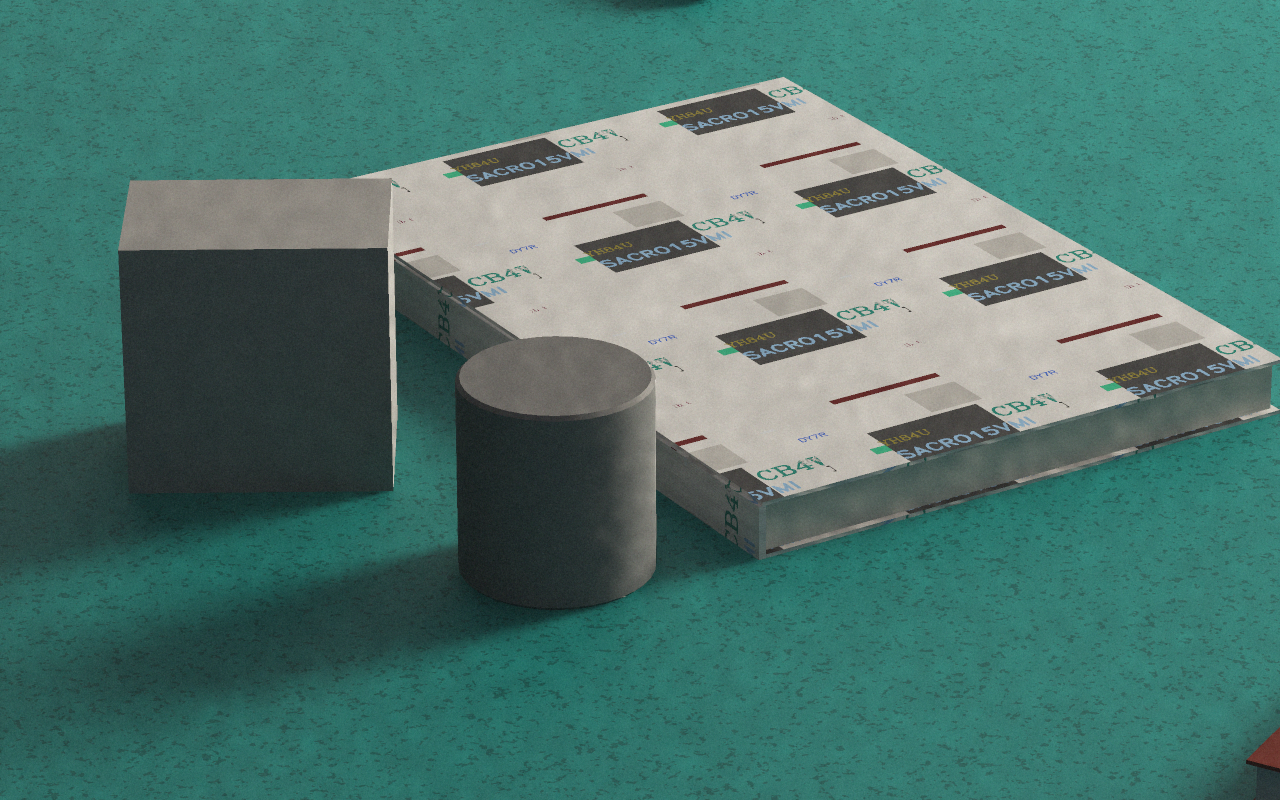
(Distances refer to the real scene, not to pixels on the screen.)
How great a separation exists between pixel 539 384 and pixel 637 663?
0.231 feet

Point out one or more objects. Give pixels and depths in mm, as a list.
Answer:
- block [259,335]: 1362 mm

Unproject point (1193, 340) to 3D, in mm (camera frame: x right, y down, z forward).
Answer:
(139, -15, 1423)

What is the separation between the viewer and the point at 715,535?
135.7 centimetres

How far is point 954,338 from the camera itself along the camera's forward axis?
4.674ft

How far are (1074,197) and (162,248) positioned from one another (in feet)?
0.993

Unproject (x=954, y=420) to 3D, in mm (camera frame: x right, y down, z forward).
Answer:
(76, 5, 1380)

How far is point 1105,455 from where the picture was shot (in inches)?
54.90

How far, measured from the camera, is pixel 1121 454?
1395 millimetres

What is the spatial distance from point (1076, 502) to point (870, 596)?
72 millimetres

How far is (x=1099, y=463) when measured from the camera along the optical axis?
1392mm

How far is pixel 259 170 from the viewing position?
1.566 meters

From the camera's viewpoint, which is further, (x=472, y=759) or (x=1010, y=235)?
(x=1010, y=235)

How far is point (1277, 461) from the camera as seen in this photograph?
4.572ft

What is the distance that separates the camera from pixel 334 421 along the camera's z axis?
1.372m

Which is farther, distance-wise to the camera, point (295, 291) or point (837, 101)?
point (837, 101)

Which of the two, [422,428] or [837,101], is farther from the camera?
[837,101]

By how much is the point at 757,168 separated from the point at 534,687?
0.278 meters
